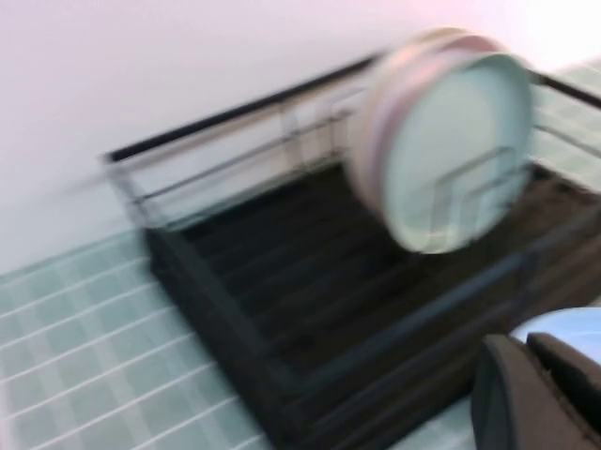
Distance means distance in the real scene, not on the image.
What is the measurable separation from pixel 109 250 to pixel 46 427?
0.209 meters

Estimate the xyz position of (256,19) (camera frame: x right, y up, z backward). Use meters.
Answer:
(-0.047, 0.211, -0.573)

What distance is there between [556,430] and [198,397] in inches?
16.82

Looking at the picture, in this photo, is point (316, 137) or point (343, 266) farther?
point (316, 137)

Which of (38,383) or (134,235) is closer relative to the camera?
(38,383)

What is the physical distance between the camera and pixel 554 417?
0.270 ft

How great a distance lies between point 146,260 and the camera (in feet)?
1.983

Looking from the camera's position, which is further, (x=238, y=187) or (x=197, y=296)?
(x=238, y=187)

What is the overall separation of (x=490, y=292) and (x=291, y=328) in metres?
0.176

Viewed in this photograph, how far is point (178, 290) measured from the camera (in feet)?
1.756

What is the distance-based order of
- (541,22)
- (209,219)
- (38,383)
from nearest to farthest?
1. (38,383)
2. (209,219)
3. (541,22)

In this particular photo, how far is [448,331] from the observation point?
0.475 meters

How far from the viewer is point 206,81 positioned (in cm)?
58.1

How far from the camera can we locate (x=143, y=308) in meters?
0.552

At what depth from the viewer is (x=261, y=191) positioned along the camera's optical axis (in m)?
0.658

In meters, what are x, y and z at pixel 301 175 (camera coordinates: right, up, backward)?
(-0.003, 0.066, -0.679)

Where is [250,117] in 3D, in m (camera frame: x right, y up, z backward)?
(-0.059, 0.125, -0.628)

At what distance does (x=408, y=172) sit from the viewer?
0.491 meters

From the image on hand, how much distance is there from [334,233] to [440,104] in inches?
7.10

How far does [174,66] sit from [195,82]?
28mm

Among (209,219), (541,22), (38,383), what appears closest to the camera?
(38,383)

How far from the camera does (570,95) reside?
1.836 feet

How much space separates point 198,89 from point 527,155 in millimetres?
329
